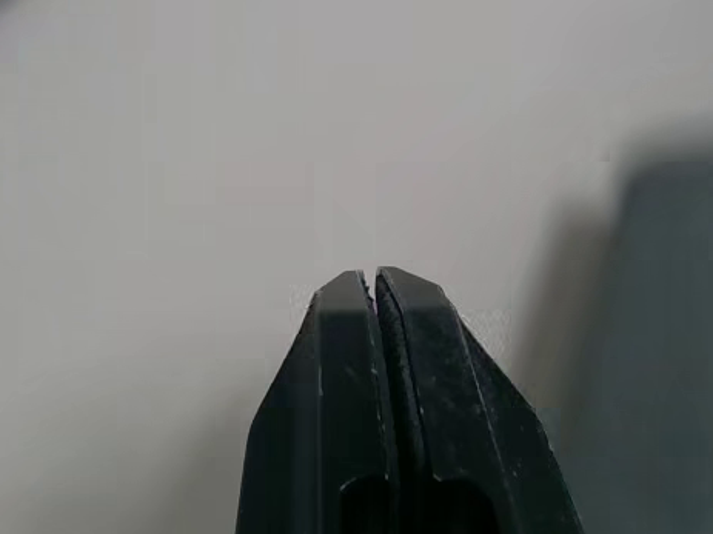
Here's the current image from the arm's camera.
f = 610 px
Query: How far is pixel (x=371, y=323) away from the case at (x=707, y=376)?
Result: Straight line: 9.9cm.
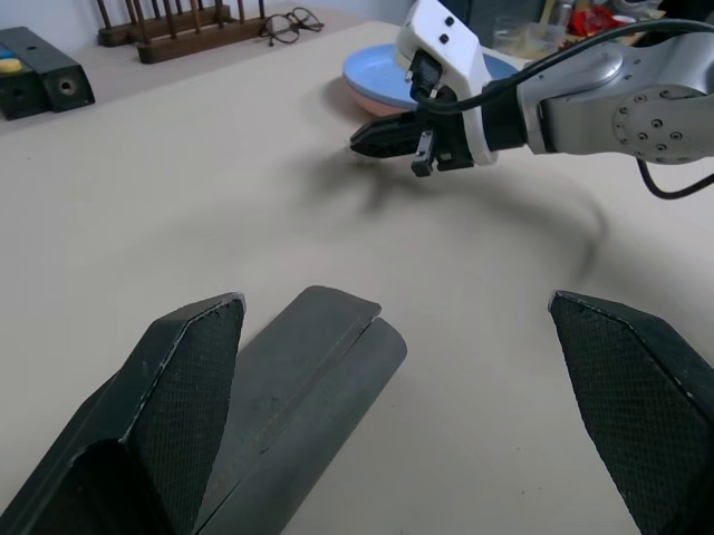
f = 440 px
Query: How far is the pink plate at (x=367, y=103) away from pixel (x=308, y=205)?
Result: Straight line: 15.9cm.
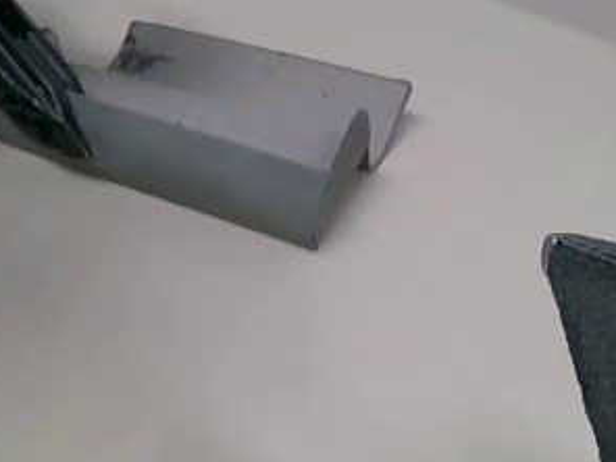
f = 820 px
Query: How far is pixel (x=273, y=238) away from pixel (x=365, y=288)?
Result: Straight line: 4.1cm.
